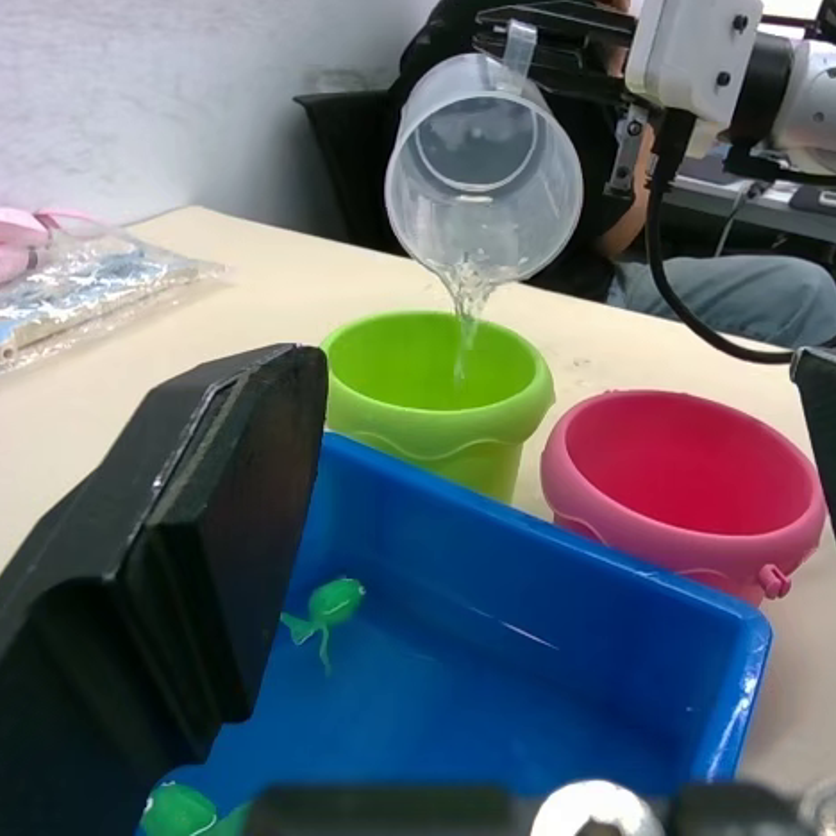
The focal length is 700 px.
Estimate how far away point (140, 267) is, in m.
0.61
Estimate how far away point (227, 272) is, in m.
0.66
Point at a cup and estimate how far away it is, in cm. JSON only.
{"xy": [481, 174], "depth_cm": 34.6}
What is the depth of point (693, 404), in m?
0.32
